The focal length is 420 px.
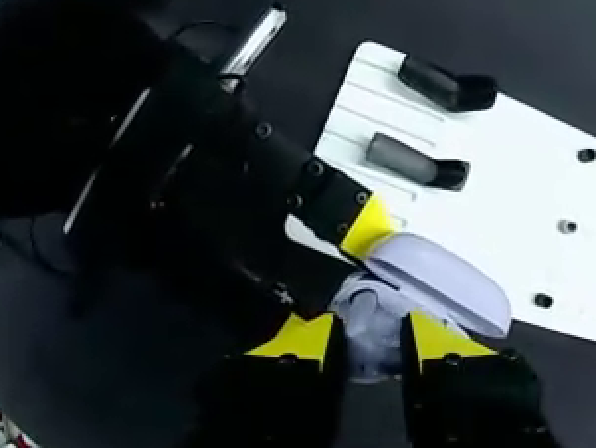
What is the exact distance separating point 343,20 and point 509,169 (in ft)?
0.56

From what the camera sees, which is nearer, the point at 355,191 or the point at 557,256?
the point at 355,191

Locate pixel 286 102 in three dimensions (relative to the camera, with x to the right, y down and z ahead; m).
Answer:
(-0.010, -0.089, 0.301)

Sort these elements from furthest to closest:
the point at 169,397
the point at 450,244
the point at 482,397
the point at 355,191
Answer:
the point at 169,397 > the point at 450,244 > the point at 355,191 > the point at 482,397

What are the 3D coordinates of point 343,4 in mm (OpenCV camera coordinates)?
(31, -171, 297)

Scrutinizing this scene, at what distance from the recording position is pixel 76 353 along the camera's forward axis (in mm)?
325

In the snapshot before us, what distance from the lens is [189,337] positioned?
0.31 meters

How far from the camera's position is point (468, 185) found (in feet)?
0.92

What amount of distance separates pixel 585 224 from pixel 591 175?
41 millimetres

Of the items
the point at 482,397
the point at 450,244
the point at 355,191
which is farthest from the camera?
the point at 450,244

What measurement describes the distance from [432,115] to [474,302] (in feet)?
0.67

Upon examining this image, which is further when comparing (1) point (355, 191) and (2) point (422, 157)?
(2) point (422, 157)

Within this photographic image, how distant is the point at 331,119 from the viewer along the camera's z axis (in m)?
0.29

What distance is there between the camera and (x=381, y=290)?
0.392 ft

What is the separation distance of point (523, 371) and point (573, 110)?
0.937ft

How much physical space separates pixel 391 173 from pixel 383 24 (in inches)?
4.67

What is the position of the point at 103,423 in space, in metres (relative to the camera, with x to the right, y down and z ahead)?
(-0.184, 0.183, 0.323)

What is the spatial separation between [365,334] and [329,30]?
0.25 m

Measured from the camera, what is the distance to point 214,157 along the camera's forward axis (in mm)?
138

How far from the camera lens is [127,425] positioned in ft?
1.05

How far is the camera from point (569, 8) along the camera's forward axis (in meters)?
0.27

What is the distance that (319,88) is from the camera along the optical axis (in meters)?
0.30

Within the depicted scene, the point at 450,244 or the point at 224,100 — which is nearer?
the point at 224,100
